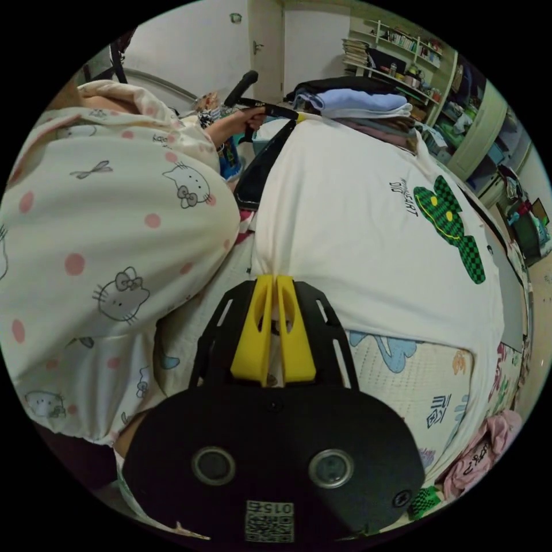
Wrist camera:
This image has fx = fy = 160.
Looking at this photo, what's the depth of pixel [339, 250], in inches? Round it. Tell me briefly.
The z-distance from the camera to pixel [339, 250] is 13 in.
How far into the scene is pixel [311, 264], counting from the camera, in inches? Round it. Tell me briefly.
Measured from the camera, pixel [311, 264] is 13 in away.
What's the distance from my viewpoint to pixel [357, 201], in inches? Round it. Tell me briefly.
Pixel [357, 201] appears at a camera distance of 15 in.
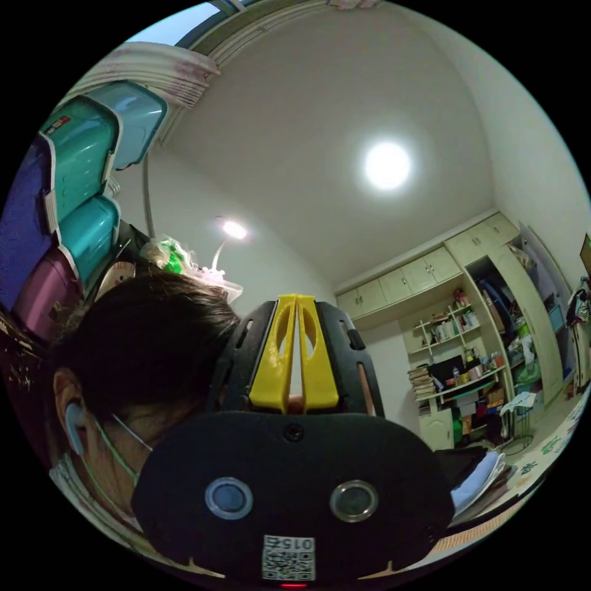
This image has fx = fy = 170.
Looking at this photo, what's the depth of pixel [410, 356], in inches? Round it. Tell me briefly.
The z-distance from the camera to pixel [410, 356] is 139 in.
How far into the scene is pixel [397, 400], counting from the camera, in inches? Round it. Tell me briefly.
Measured from the camera, pixel [397, 400] is 128 in away.
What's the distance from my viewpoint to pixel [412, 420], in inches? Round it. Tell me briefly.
Pixel [412, 420] appears at a camera distance of 109 in.
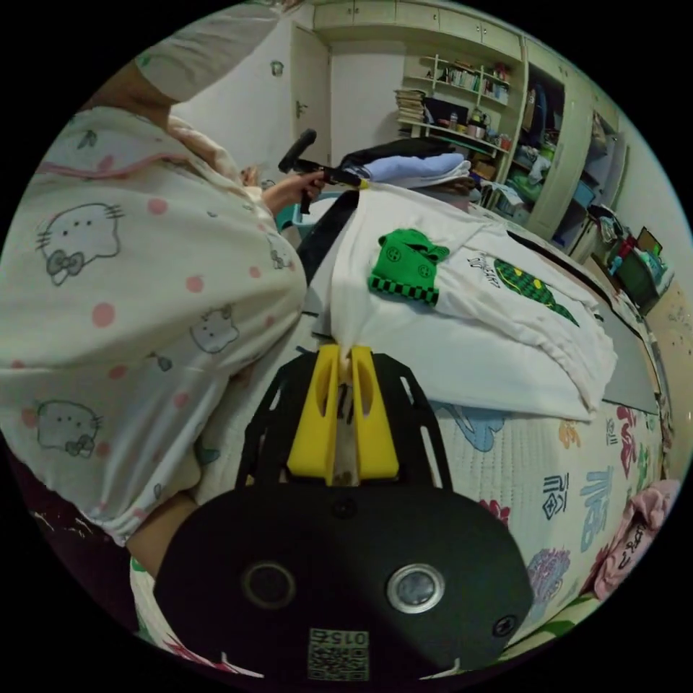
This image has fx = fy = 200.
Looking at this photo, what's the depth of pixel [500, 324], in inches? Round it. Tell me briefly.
The z-distance from the camera to pixel [500, 324] is 16 in.
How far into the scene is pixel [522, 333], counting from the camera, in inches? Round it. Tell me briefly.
Measured from the camera, pixel [522, 333] is 15 in away.
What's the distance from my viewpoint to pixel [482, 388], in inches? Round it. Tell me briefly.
Pixel [482, 388] appears at a camera distance of 13 in.
